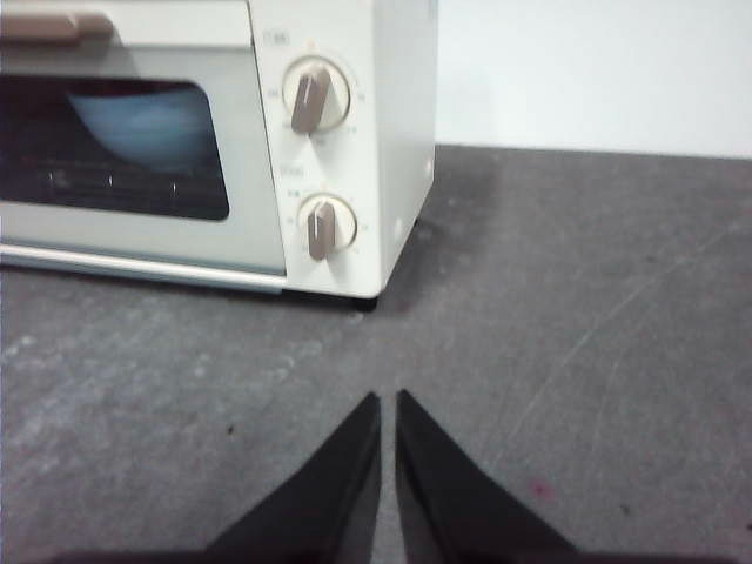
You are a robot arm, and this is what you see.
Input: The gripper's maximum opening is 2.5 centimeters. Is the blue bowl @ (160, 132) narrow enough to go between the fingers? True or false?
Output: false
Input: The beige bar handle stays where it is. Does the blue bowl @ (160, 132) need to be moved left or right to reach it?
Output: left
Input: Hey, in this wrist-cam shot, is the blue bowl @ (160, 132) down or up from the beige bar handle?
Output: down
